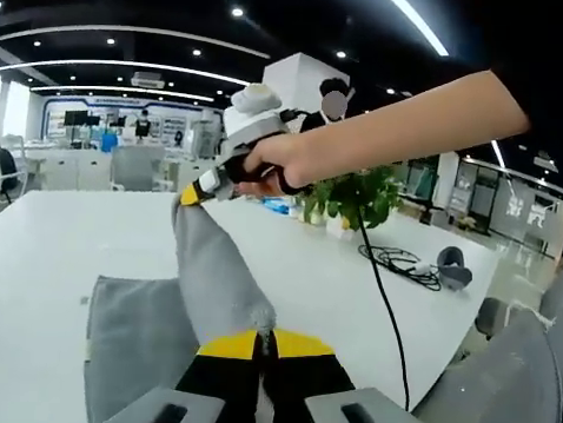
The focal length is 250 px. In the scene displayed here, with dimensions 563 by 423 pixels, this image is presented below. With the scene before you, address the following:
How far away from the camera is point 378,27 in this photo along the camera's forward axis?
2.366m

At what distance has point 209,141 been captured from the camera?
3623 millimetres

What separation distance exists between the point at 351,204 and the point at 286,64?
3.684 meters

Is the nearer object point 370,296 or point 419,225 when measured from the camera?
point 370,296

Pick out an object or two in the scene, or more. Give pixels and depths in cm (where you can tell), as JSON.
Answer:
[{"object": "white bench", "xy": [13, 260]}, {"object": "grey towel", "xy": [143, 337], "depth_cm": 26.7}]

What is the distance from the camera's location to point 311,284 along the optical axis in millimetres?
529

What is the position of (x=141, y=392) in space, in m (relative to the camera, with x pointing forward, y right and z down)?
(0.184, -0.150, 0.196)

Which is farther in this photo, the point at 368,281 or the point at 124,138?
the point at 124,138

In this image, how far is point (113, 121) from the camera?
4766 millimetres

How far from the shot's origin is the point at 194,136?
3.569m

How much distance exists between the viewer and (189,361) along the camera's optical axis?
25.4cm

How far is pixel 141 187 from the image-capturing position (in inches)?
89.14

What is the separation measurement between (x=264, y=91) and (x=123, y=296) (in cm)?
37.7

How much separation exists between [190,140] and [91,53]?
124.78 inches

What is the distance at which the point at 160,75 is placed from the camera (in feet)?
16.157

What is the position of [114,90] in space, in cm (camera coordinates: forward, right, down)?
(466.2, -412.6, -307.4)

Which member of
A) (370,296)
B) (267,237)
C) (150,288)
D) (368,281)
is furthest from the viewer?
(267,237)

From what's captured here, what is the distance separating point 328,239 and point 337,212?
10.6 centimetres
